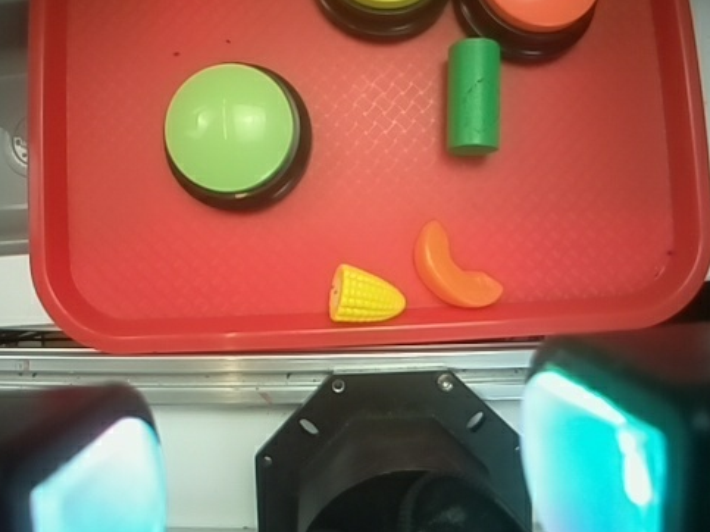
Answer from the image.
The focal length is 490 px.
depth from camera for the cylinder @ (x=472, y=97)
Use a full sentence.
Answer:
Along the camera's viewing axis, the cylinder @ (x=472, y=97) is 27.0 cm out.
Kindly provide the distance between the cylinder @ (x=472, y=97) and the spot at (x=244, y=316). Use a full sentence.
Answer:
As the crow flies, the cylinder @ (x=472, y=97) to the spot at (x=244, y=316) is 18.7 cm.
Please determine how far apart the spot at (x=516, y=59) and the spot at (x=188, y=250) are. Use a full sentence.
Answer:
The spot at (x=516, y=59) and the spot at (x=188, y=250) sit about 23.9 cm from each other.
how far apart the spot at (x=138, y=28) and the spot at (x=604, y=175)
Use a full sentence.
Answer:
A straight line from the spot at (x=138, y=28) to the spot at (x=604, y=175) would be 31.4 cm long.
depth of the spot at (x=138, y=28)
Use a full sentence.
Answer:
The range from the camera to the spot at (x=138, y=28) is 29.6 cm.
Camera distance of the spot at (x=604, y=175)? Tell me briefly.
Answer:
The spot at (x=604, y=175) is at a depth of 30.4 cm.
Based on this photo, what's the distance between the spot at (x=160, y=50) and the spot at (x=662, y=266)? Use a full sentence.
Answer:
The actual distance between the spot at (x=160, y=50) and the spot at (x=662, y=266) is close to 35.2 cm.
Guess how far the spot at (x=662, y=266) is from the lens. Tell me briefly.
Answer:
The spot at (x=662, y=266) is at a depth of 30.8 cm.
